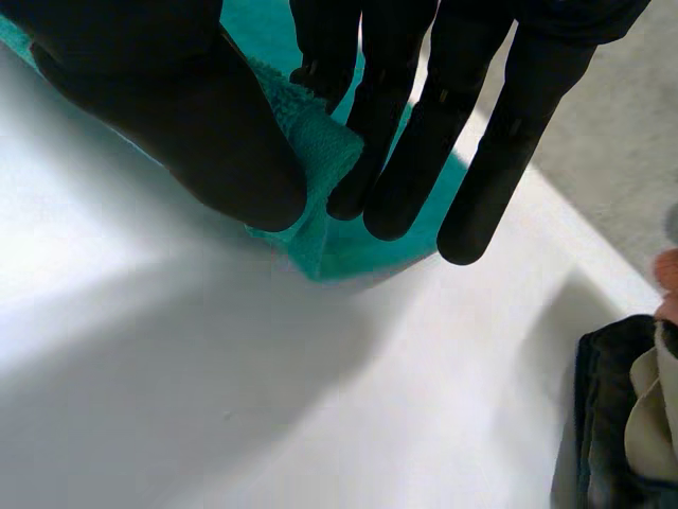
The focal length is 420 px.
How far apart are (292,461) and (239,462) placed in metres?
0.02

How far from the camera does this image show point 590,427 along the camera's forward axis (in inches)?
8.86

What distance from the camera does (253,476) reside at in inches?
5.40

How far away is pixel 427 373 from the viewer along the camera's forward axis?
209mm

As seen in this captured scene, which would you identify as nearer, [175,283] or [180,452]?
[180,452]

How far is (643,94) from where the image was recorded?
1.609 ft

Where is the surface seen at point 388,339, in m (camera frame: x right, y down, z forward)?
(0.026, 0.044, 0.209)

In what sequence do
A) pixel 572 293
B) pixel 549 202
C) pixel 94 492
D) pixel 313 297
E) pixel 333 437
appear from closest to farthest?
pixel 94 492 → pixel 333 437 → pixel 313 297 → pixel 572 293 → pixel 549 202

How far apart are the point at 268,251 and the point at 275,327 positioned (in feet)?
0.13

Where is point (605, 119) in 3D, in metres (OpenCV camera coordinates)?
(0.339, -0.165, 0.519)

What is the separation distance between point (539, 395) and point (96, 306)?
241mm

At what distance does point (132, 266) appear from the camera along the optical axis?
0.16m

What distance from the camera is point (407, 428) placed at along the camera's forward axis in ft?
0.60

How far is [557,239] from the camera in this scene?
44.5cm

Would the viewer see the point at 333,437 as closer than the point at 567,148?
Yes

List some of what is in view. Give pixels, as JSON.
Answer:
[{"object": "cloth", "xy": [319, 148]}]

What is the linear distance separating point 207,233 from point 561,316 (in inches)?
11.20

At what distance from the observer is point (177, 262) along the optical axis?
169 mm
